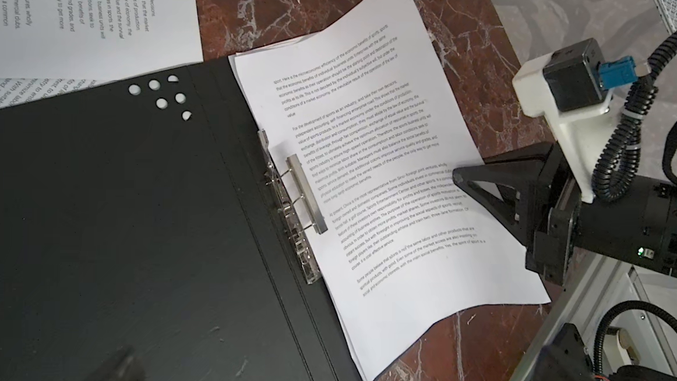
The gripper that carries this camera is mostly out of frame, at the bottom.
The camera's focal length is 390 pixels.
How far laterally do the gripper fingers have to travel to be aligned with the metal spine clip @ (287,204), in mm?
41 millimeters left, roughly.
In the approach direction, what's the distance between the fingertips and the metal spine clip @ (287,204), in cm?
It's 22.7 centimeters.
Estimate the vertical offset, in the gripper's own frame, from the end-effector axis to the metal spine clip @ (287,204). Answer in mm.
Go 110 millimeters down.
